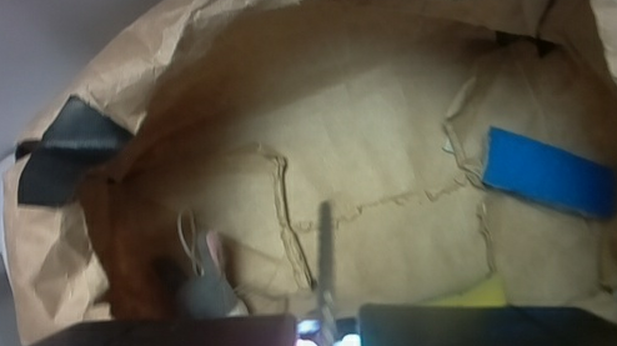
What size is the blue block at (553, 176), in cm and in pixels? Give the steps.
Real span ≈ 6.7 cm
Opposite edges: (488, 155), (614, 196)
Span in pixels = √((614 − 488)² + (196 − 155)²) = 133 px
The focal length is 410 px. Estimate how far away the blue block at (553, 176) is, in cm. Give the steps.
Depth = focal length × real span ÷ span in pixels = 410 × 6.7 ÷ 133 = 20.7 cm
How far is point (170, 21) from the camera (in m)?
0.140
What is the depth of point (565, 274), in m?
0.219
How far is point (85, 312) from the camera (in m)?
0.131
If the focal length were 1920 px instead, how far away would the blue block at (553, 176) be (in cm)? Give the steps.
Depth = focal length × real span ÷ span in pixels = 1920 × 6.7 ÷ 133 = 96.7 cm
